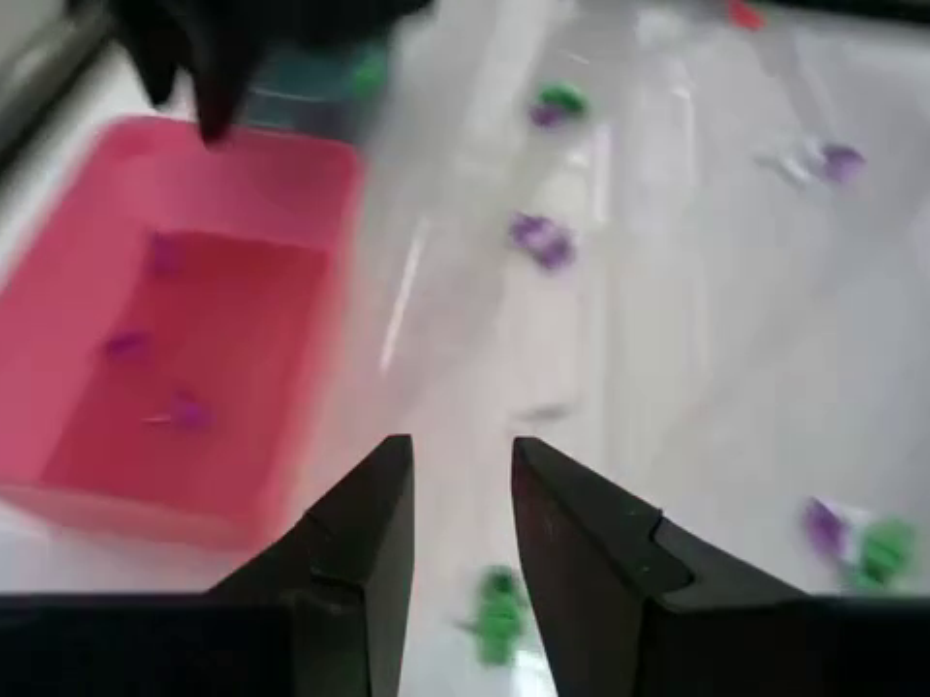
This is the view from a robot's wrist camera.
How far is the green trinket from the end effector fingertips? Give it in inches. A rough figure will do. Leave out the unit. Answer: 6
